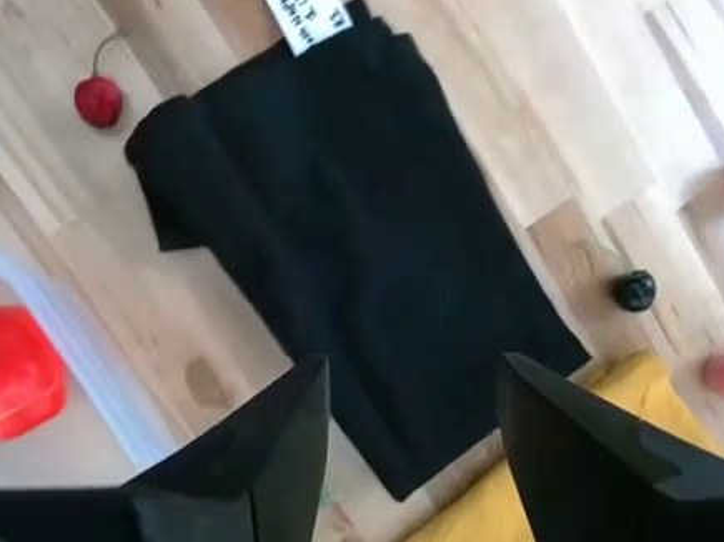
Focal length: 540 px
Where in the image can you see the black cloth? (345, 233)
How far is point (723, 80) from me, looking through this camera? approximately 13.1 in
